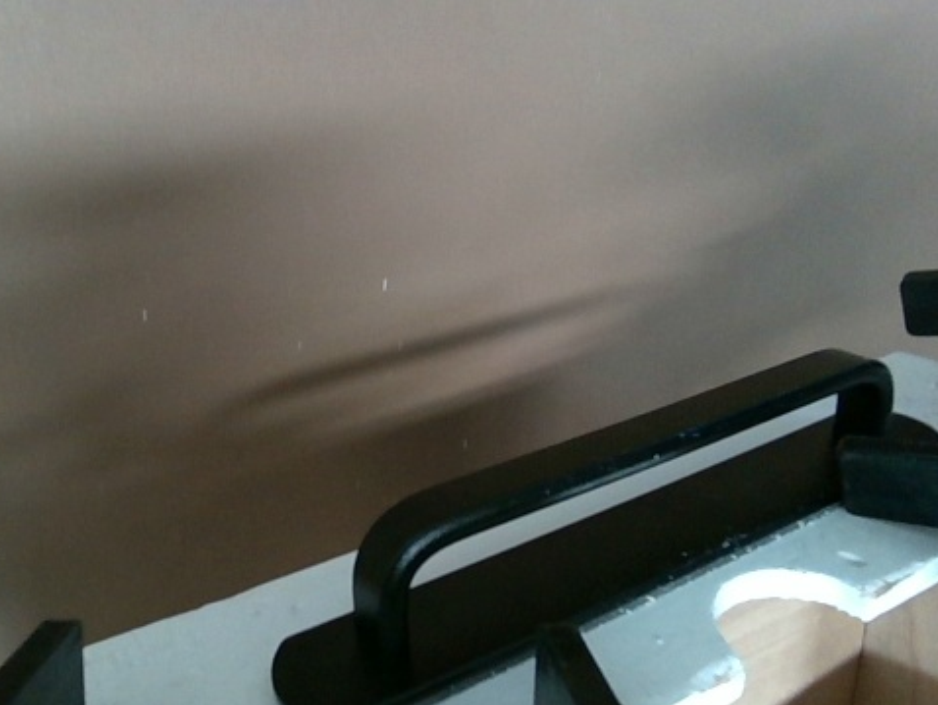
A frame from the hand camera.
| the handle seen at (444, 515) distance from fingertips | 0.040 m |
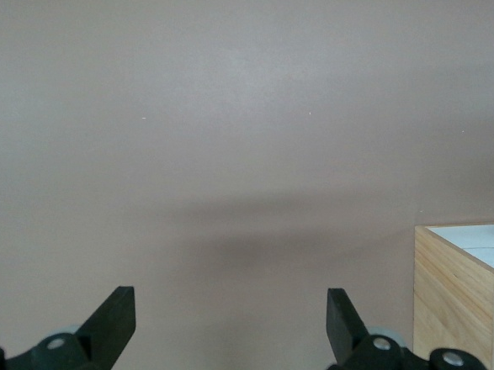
| the box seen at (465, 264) distance from fingertips | 0.388 m |
